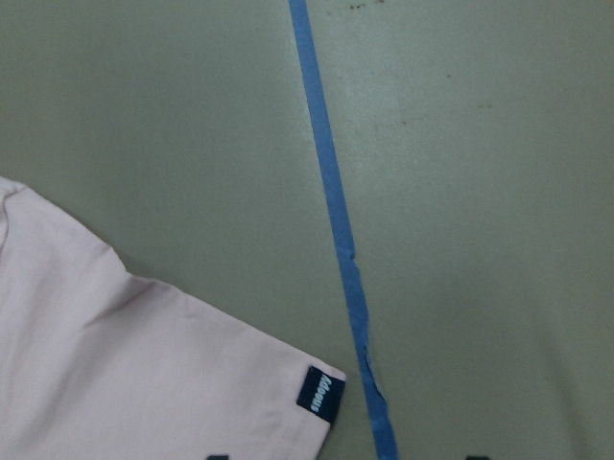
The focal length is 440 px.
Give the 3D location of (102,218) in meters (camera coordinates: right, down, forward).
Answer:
(-0.116, -0.006, 0.250)

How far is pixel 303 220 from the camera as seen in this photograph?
23.9 cm

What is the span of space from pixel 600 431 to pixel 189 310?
206mm

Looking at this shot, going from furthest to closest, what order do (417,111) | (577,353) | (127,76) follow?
(127,76)
(417,111)
(577,353)

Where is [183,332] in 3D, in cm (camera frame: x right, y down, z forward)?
(-6.5, 5.4, 23.1)

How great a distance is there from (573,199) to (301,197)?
141mm

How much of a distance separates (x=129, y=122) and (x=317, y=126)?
11.2cm

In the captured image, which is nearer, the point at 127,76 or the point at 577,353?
the point at 577,353

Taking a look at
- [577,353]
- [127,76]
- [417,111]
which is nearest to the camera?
[577,353]

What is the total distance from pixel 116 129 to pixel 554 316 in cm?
25.9

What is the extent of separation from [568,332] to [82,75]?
1.010 ft

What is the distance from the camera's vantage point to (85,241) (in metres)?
0.244

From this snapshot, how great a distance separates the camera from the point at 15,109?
10.69 inches

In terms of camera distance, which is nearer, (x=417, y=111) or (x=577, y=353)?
(x=577, y=353)

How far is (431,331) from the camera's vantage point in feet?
0.723

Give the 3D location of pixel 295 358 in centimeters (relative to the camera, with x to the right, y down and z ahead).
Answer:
(-0.7, 6.6, 22.3)

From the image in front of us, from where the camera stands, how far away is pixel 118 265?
24.0 cm

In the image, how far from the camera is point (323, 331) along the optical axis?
0.739 ft

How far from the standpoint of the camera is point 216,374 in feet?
0.737

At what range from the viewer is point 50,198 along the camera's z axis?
25.6 cm

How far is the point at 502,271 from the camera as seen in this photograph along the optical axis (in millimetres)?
224

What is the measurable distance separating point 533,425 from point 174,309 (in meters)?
0.185

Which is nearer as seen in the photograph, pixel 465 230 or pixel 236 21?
pixel 465 230
